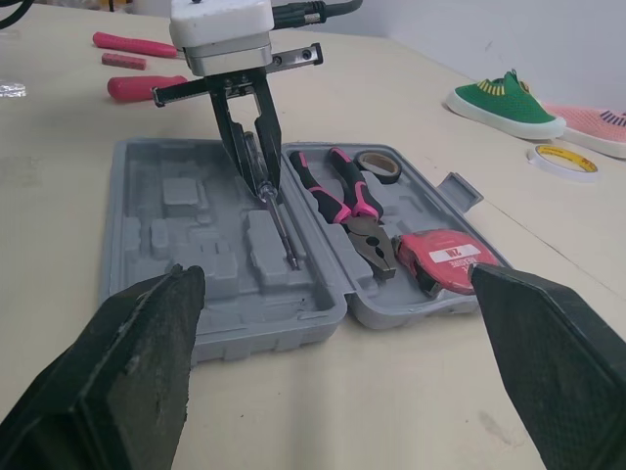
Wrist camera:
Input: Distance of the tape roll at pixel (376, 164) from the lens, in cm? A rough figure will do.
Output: 35 centimeters.
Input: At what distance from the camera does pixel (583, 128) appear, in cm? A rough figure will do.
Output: 61 centimeters.
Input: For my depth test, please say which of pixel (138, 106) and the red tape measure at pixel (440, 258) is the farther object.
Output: Pixel (138, 106).
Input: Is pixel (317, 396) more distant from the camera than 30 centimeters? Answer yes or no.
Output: No.
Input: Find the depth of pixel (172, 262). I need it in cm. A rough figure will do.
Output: 20 centimeters.
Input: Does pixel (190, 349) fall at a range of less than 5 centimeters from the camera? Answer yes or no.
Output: No.
